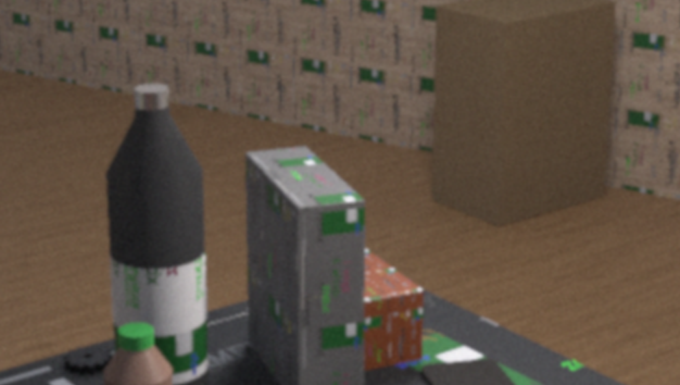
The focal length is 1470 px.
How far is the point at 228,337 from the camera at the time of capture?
1540 millimetres

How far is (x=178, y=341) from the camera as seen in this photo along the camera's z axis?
1337mm

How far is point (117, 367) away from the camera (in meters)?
1.242

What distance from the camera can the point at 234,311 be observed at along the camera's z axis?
1603 mm

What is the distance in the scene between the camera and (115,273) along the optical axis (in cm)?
132.8

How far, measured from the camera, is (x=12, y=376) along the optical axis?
1.447 metres

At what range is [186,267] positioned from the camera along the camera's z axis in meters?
1.319

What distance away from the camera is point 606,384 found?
1.452m

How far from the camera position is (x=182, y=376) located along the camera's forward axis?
4.428 feet

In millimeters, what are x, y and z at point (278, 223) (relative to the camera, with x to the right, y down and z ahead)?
(-58, 29, 1381)
